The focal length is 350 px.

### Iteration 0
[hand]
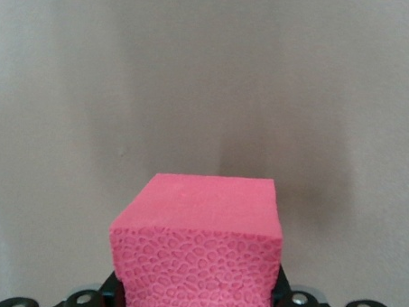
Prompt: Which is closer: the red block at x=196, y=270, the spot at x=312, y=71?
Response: The red block at x=196, y=270.


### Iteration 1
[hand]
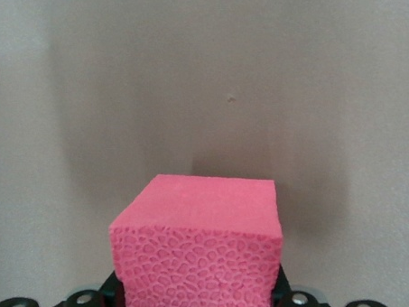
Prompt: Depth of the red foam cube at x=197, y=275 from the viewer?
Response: I'd say 12.3 cm.

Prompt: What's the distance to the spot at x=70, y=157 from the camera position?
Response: It's roughly 21.0 cm from the lens.

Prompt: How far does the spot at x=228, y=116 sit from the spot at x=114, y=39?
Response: Looks like 7.7 cm.


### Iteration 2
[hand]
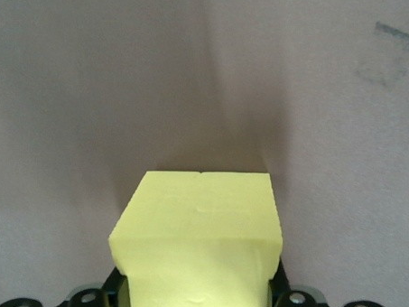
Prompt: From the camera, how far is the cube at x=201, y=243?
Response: Around 12.3 cm.

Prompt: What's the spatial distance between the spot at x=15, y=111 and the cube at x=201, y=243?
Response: I'd say 12.9 cm.

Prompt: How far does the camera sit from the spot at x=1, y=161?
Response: Close to 19.8 cm.

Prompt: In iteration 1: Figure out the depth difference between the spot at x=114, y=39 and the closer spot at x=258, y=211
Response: That's about 5.8 cm.

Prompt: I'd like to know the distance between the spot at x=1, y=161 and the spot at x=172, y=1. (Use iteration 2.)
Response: Roughly 12.8 cm.

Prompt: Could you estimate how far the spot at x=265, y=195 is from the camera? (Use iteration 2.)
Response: Around 15.0 cm.

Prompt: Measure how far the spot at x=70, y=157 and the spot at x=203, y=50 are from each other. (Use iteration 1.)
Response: It's about 10.1 cm.

